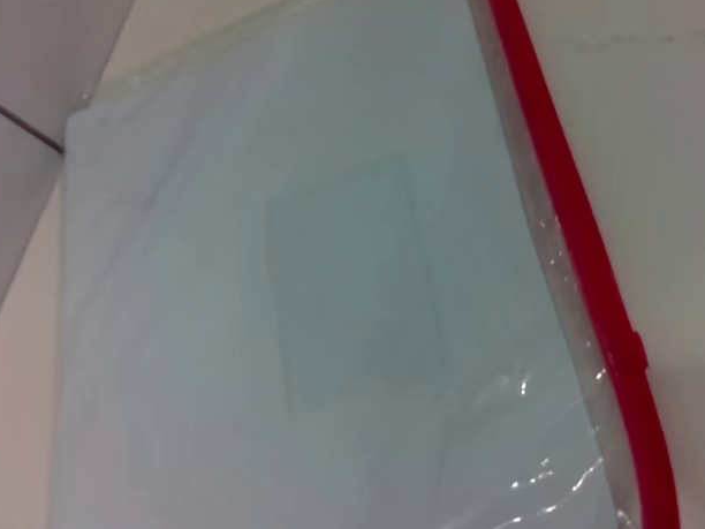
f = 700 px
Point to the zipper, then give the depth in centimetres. (583,254), 22.4cm
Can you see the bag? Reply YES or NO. YES
